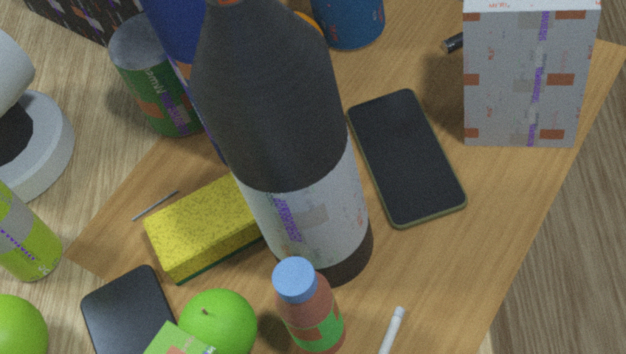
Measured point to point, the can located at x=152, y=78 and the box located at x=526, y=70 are 0.33m apart.
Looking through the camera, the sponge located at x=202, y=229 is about 0.61m away.
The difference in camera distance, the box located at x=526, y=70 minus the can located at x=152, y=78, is -0.09m.
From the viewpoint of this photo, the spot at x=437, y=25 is 0.74m away.
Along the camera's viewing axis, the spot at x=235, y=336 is 0.54m out.
